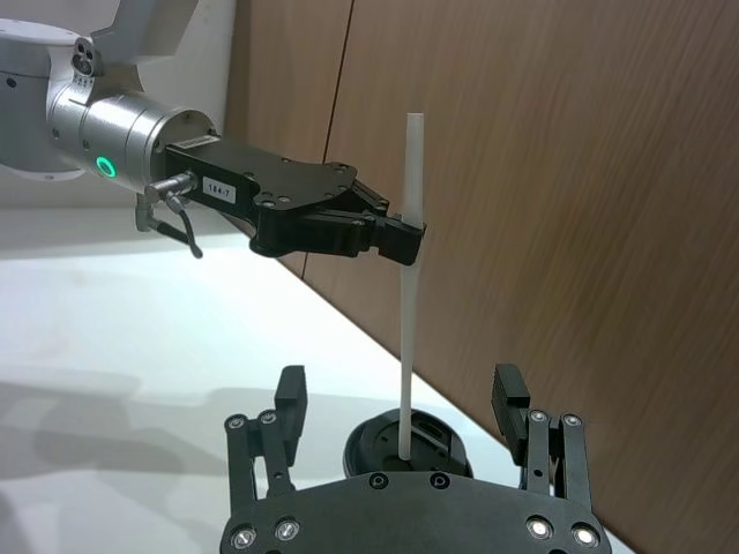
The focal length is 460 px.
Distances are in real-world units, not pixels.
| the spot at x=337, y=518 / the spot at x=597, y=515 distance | 41.8 centimeters |
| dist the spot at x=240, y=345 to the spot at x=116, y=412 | 16.0 centimeters |
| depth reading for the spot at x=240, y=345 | 55.1 centimeters |
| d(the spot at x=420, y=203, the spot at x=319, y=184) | 5.6 centimeters |
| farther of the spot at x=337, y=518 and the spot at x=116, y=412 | the spot at x=116, y=412 |
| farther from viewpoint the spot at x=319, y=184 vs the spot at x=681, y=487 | the spot at x=681, y=487 |
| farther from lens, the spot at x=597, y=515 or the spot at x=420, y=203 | the spot at x=597, y=515 |
